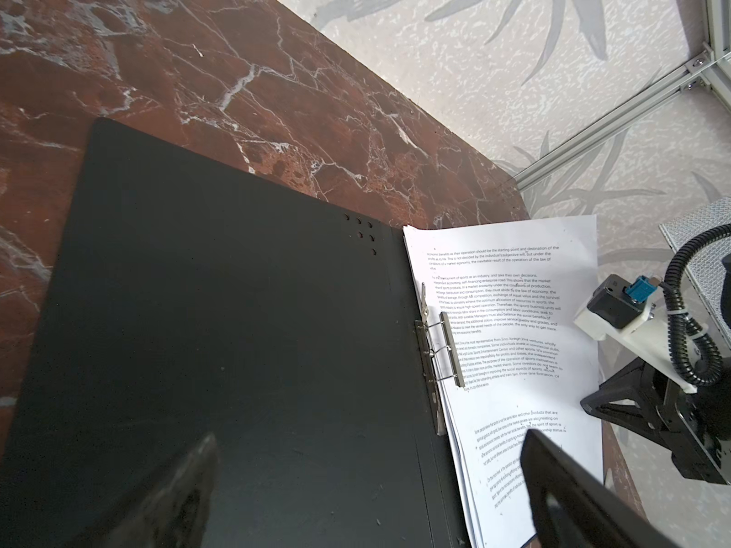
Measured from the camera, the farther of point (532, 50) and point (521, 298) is point (532, 50).
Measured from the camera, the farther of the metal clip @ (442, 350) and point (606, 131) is point (606, 131).
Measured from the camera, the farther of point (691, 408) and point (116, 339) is point (691, 408).
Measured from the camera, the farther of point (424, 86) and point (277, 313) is point (424, 86).
